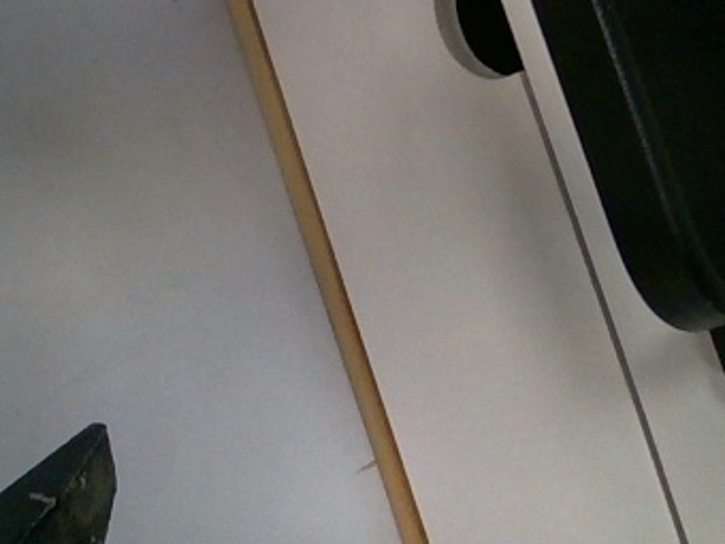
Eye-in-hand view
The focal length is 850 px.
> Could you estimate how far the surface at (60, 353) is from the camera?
24.4 cm.
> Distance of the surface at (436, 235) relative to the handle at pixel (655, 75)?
10.0 cm.
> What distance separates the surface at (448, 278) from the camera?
23.9 cm.
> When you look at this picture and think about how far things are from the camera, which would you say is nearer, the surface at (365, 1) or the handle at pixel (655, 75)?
The handle at pixel (655, 75).
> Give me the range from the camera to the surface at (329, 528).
27.7 cm.
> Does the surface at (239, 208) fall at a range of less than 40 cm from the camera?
Yes.
